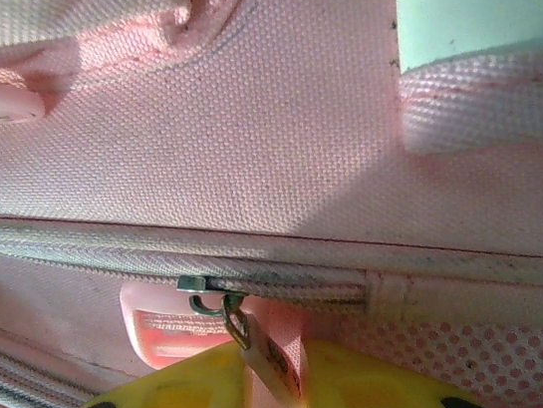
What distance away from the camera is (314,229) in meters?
0.093

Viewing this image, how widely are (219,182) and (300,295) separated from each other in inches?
1.33

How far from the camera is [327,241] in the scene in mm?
95

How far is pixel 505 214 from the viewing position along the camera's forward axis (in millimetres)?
89

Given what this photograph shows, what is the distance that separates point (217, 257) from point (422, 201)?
0.166ft

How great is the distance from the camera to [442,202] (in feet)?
0.291

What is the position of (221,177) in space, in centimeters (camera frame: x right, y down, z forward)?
(-1.2, -0.6, 9.3)

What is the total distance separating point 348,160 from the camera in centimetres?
8.8

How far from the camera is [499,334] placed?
0.313 feet

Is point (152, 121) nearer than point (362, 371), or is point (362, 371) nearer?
point (362, 371)

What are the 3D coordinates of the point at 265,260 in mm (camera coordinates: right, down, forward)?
(-1, 14, 95)

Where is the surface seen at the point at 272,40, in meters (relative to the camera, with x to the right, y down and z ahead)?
(0.000, -0.034, 0.082)

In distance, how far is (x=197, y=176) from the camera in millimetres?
94

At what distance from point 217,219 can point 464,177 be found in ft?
0.191

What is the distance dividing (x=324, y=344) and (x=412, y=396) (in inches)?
0.92

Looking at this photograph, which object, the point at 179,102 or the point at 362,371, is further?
the point at 179,102

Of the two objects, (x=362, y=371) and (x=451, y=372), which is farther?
(x=451, y=372)

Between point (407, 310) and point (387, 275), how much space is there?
13 mm

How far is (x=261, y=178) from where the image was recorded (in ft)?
0.301

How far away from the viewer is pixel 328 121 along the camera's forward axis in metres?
0.088
